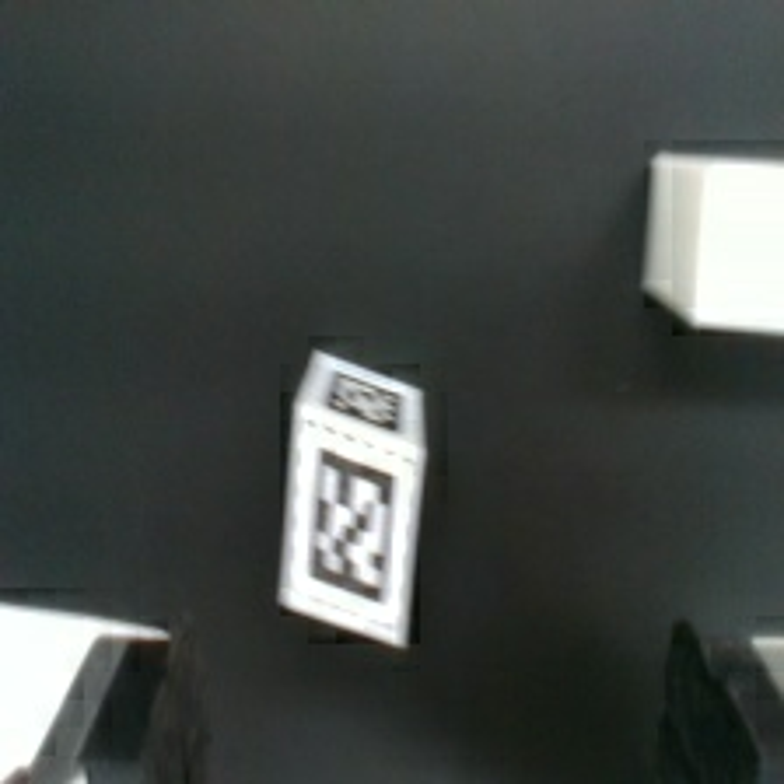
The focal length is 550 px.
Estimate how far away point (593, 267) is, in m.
0.156
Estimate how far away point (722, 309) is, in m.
0.126
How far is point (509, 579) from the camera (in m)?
0.170
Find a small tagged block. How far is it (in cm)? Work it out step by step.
Position in the image: (358, 460)
Opposite edges: (289, 493), (418, 506)
Size in pixels = sqrt((418 - 289)^2 + (506 - 493)^2) = 130 px
Real size: about 3.2 cm
Depth = focal length * real size / size in pixels = 550 * 3.2 / 130 = 13.5 cm
